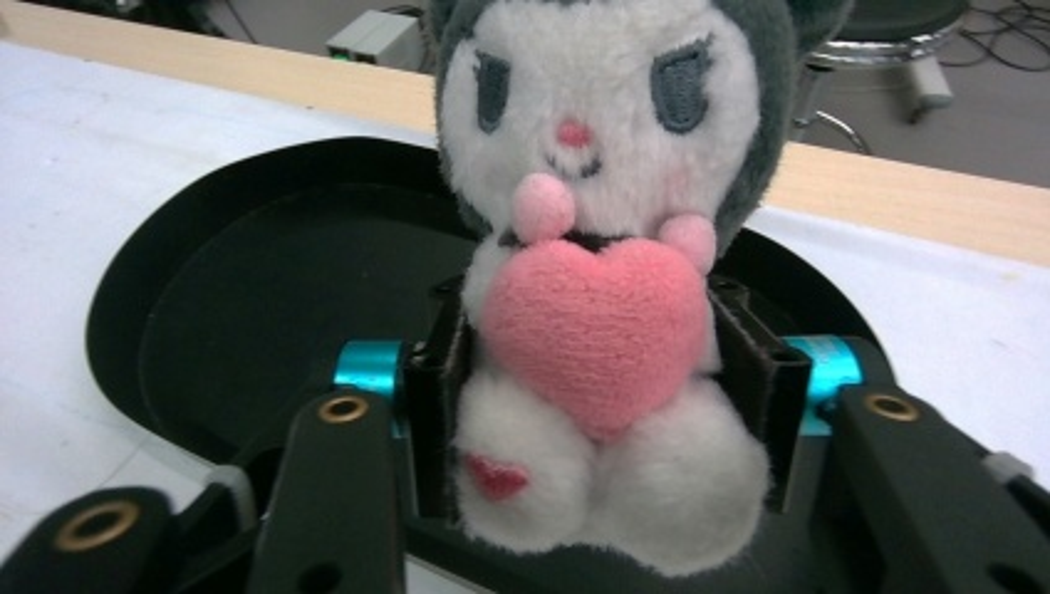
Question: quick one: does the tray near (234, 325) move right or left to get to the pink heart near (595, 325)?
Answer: right

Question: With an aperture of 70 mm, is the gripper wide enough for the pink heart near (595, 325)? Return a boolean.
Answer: true

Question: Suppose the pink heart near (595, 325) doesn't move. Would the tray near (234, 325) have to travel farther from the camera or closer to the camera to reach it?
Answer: closer

